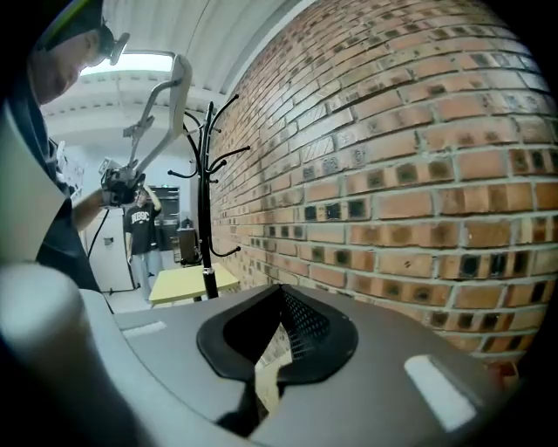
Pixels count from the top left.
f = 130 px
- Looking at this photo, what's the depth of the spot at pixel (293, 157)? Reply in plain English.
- Its depth is about 42.3 centimeters.
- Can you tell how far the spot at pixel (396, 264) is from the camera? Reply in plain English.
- I'd say 21.5 centimeters.
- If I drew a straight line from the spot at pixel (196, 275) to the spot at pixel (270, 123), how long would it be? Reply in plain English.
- 120.0 centimeters
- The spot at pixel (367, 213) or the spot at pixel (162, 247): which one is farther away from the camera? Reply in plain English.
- The spot at pixel (162, 247) is further away.
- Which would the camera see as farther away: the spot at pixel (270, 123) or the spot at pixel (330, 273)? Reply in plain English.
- The spot at pixel (270, 123) is further away.
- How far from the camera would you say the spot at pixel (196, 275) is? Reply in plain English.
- I'd estimate 95.0 centimeters.
